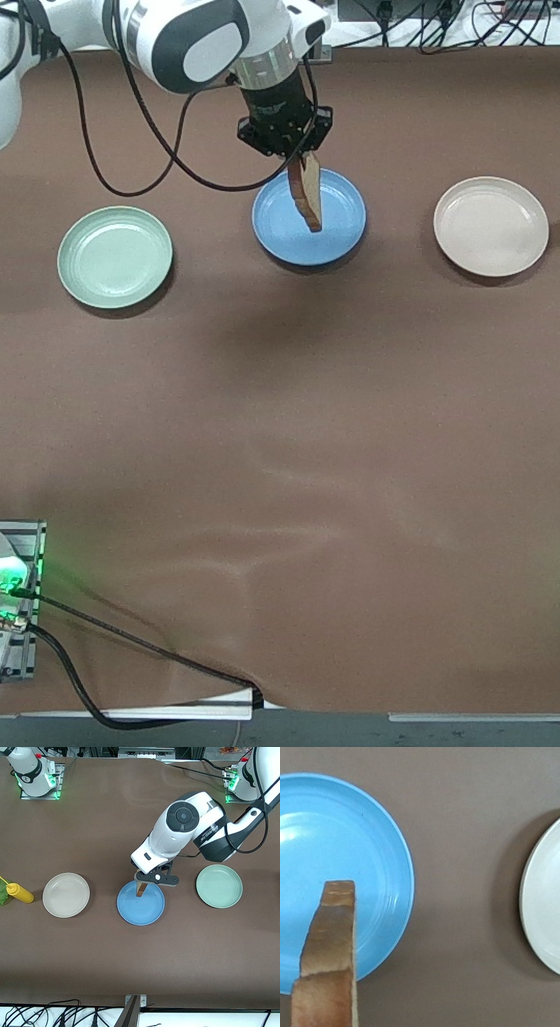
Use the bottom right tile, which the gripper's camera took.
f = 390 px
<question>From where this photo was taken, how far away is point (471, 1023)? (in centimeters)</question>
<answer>45.4 centimeters</answer>
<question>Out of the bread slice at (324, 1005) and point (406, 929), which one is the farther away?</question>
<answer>Point (406, 929)</answer>
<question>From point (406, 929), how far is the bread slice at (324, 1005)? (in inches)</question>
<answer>11.9 inches</answer>
